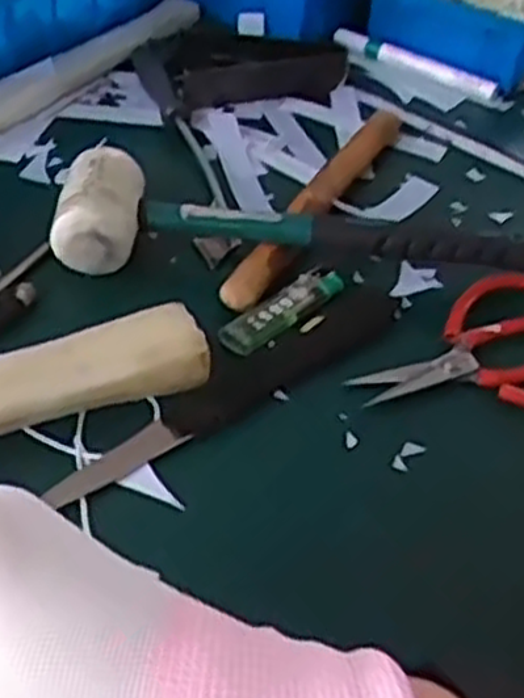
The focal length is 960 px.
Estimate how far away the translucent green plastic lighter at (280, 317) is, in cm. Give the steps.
Endpoints: (225, 348), (337, 273)
Physical span ~ 7.7 cm
Span in pixels = sqrt((337 - 225)**2 + (348 - 273)**2) = 135 px
Distance from the camera = focal length * physical span / span in pixels = 960 * 7.7 / 135 = 54.8 cm
